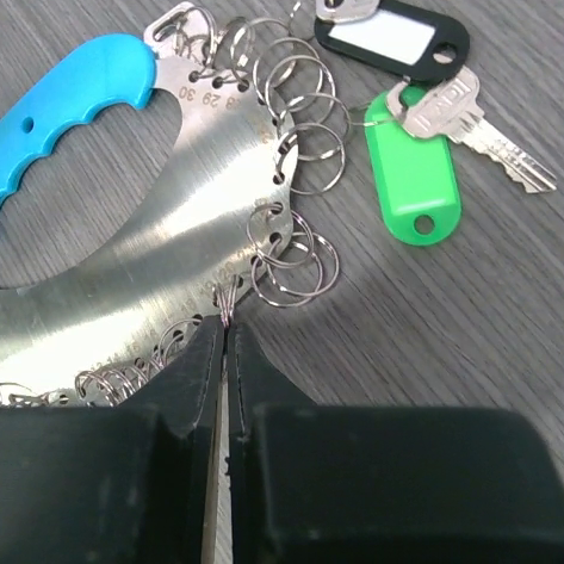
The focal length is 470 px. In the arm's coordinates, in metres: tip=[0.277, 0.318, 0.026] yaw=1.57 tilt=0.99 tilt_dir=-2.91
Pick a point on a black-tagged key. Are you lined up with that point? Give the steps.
Black-tagged key: pixel (413, 42)
Where the gripper would land, going straight down: (230, 333)
Gap right in the image ≈ 0.059 m
Gap up in the image ≈ 0.087 m
Image right, in the arm's axes = (cos(yaw), sin(yaw)) = (cos(1.57), sin(1.57)) = (0.001, 1.000)
Image up, in the arm's axes = (-sin(yaw), cos(yaw)) = (-1.000, 0.001)
Move = gap right * image right + gap up * image up = 0.059 * (0.001, 1.000) + 0.087 * (-1.000, 0.001) = (-0.087, 0.059) m
New position = tip + move = (0.277, 0.318) + (-0.087, 0.059) = (0.190, 0.377) m
Length of the move = sqrt((-0.087)^2 + 0.059^2) = 0.105 m
Lined up (within 0.02 m)? 0.105 >= 0.02, so no
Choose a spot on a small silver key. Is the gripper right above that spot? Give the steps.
Small silver key: pixel (447, 111)
Where the gripper would land, going straight down: (230, 333)
Gap right in the image ≈ 0.068 m
Gap up in the image ≈ 0.065 m
Image right, in the arm's axes = (cos(yaw), sin(yaw)) = (cos(1.57), sin(1.57)) = (0.001, 1.000)
Image up, in the arm's axes = (-sin(yaw), cos(yaw)) = (-1.000, 0.001)
Move = gap right * image right + gap up * image up = 0.068 * (0.001, 1.000) + 0.065 * (-1.000, 0.001) = (-0.065, 0.068) m
New position = tip + move = (0.277, 0.318) + (-0.065, 0.068) = (0.212, 0.386) m
Length of the move = sqrt((-0.065)^2 + 0.068^2) = 0.094 m
Lined up (within 0.02 m)? 0.094 >= 0.02, so no
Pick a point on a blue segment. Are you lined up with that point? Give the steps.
Blue segment: pixel (110, 69)
Where the gripper would land, going straight down: (230, 333)
Gap right in the image ≈ -0.047 m
Gap up in the image ≈ 0.097 m
Image right, in the arm's axes = (cos(yaw), sin(yaw)) = (cos(1.57), sin(1.57)) = (0.001, 1.000)
Image up, in the arm's axes = (-sin(yaw), cos(yaw)) = (-1.000, 0.001)
Move = gap right * image right + gap up * image up = -0.047 * (0.001, 1.000) + 0.097 * (-1.000, 0.001) = (-0.097, -0.047) m
New position = tip + move = (0.277, 0.318) + (-0.097, -0.047) = (0.180, 0.271) m
Length of the move = sqrt((-0.097)^2 + (-0.047)^2) = 0.108 m
Lined up (within 0.02 m)? 0.108 >= 0.02, so no
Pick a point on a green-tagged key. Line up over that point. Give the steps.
Green-tagged key: pixel (417, 191)
Where the gripper would land, going straight down: (230, 333)
Gap right in the image ≈ 0.059 m
Gap up in the image ≈ 0.042 m
Image right, in the arm's axes = (cos(yaw), sin(yaw)) = (cos(1.57), sin(1.57)) = (0.001, 1.000)
Image up, in the arm's axes = (-sin(yaw), cos(yaw)) = (-1.000, 0.001)
Move = gap right * image right + gap up * image up = 0.059 * (0.001, 1.000) + 0.042 * (-1.000, 0.001) = (-0.042, 0.059) m
New position = tip + move = (0.277, 0.318) + (-0.042, 0.059) = (0.235, 0.377) m
Length of the move = sqrt((-0.042)^2 + 0.059^2) = 0.072 m
Lined up to begin with (within 0.02 m)? 0.072 >= 0.02, so no
